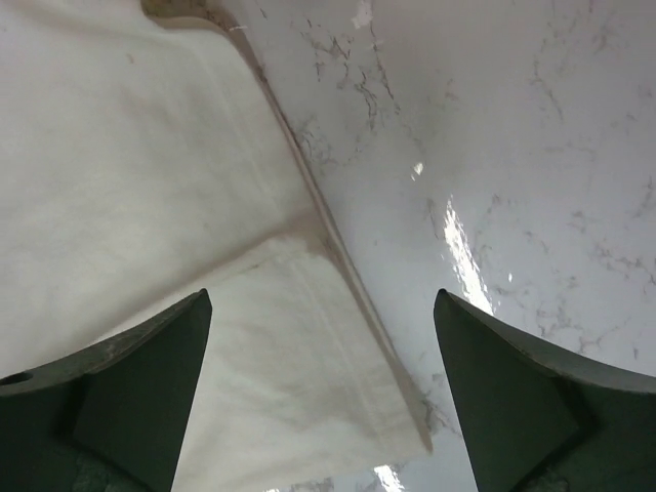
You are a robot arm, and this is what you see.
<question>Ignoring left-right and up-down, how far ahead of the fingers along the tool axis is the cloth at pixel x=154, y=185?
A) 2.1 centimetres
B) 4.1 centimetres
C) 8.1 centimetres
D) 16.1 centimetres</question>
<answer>C</answer>
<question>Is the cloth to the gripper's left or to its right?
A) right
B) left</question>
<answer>B</answer>
